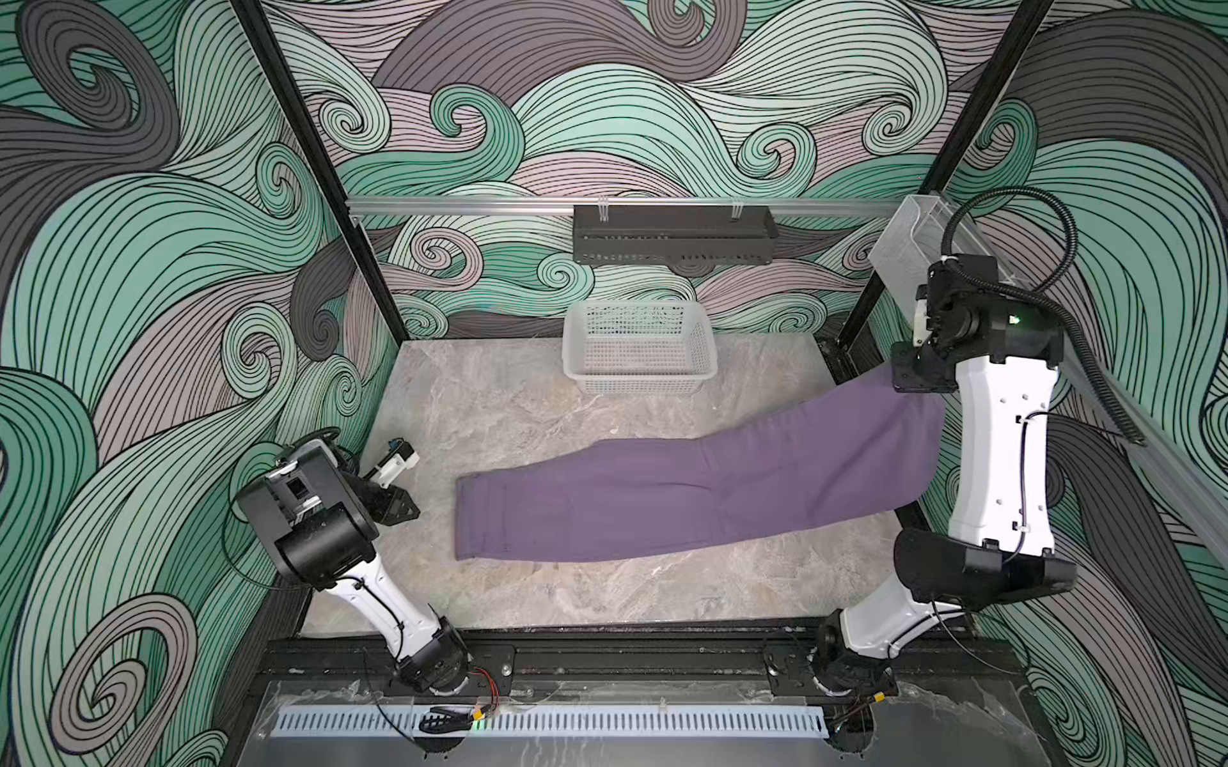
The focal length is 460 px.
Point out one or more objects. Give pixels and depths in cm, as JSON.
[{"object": "white slotted cable duct", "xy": [371, 723], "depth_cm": 70.6}, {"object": "white perforated plastic basket", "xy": [607, 346], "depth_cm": 121.9}, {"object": "black base mounting rail", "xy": [293, 671], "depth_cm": 75.9}]
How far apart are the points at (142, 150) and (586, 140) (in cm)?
64.7
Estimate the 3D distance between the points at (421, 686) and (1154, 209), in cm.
115.7
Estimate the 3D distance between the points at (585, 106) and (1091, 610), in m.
1.107
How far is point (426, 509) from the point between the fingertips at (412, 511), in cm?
2.9
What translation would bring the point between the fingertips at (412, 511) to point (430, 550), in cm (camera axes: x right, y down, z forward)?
4.2, 7.0, -1.8
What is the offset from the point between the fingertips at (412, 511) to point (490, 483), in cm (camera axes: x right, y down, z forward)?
14.1, -4.5, 4.3
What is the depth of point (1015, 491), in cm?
41.7
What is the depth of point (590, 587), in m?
0.837
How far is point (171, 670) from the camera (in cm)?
60.9
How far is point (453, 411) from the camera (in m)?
1.095
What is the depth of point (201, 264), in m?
0.657
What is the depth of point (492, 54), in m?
0.782
